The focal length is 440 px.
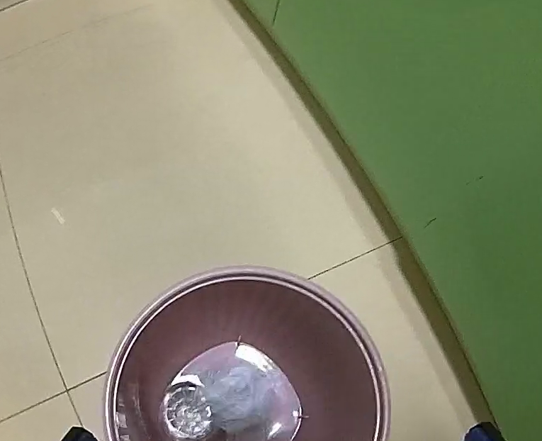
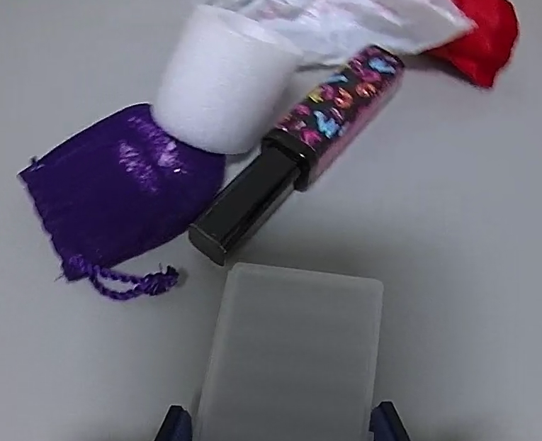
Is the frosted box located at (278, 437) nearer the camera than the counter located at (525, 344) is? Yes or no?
yes
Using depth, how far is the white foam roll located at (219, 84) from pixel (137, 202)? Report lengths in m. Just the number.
0.051
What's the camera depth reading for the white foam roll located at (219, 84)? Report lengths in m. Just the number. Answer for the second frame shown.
0.144
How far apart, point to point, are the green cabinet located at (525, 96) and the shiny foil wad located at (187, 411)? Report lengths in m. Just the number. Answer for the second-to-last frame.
0.436
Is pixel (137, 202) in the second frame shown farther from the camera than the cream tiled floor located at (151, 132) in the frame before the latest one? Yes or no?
no
